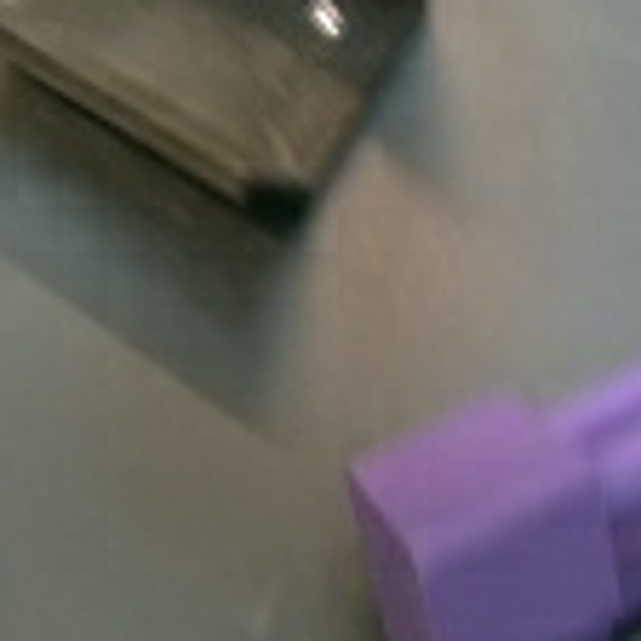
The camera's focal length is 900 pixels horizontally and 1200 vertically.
(1) I'd like the distance from the camera to point x=128, y=426. Measure in mm. Just the number.
Solution: 250
(2) How far is point x=317, y=163 to point x=128, y=426, in mm? Just the number.
Solution: 80
(3) Estimate the camera's range to point x=88, y=426. Measure in mm. Just the number.
Solution: 250
(4) Find the distance between point x=214, y=105 and point x=88, y=426. Measure in mm. Just the number.
Solution: 86
(5) How far does the camera sit from point x=174, y=168, in mm? Just the number.
Solution: 287
(6) In terms of depth, which comes first from the camera: point x=134, y=500 or point x=214, y=105?
Solution: point x=134, y=500
